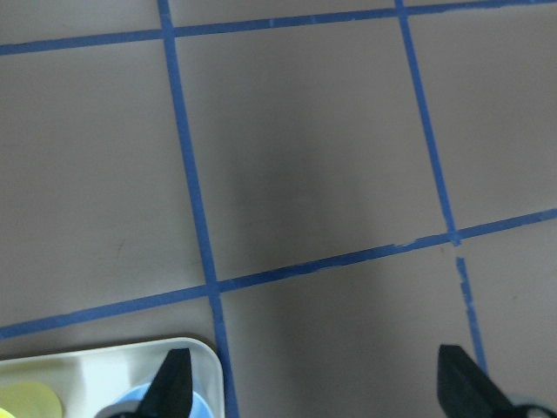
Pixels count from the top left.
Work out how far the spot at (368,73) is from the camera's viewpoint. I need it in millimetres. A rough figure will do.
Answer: 408 mm.
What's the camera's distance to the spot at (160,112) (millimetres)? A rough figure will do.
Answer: 365 mm.
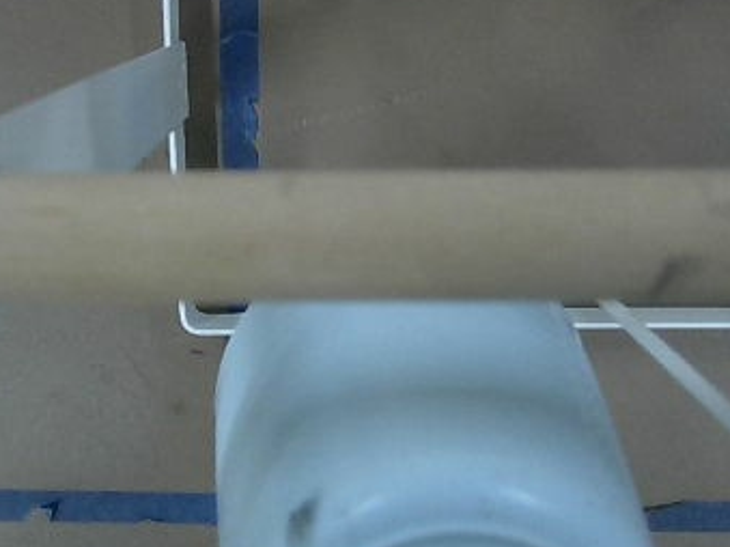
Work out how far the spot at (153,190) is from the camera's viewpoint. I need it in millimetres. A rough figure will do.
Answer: 96 mm.
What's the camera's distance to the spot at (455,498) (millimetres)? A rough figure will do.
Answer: 120 mm.
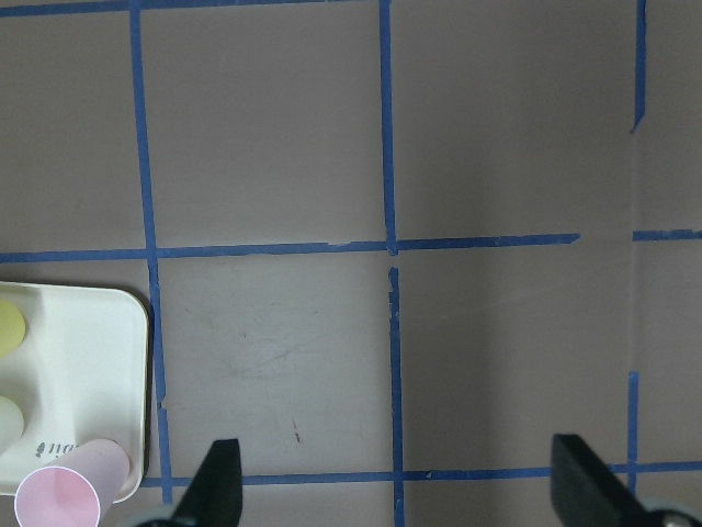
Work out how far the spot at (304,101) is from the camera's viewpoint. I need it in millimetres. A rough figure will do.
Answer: 494 mm.
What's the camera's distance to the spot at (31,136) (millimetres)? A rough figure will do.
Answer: 500 mm.
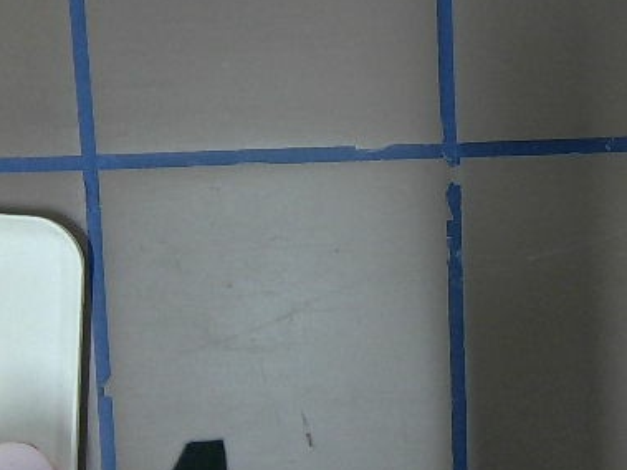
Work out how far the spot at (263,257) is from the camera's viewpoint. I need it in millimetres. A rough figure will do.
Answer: 525 mm.
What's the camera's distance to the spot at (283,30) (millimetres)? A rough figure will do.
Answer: 498 mm.
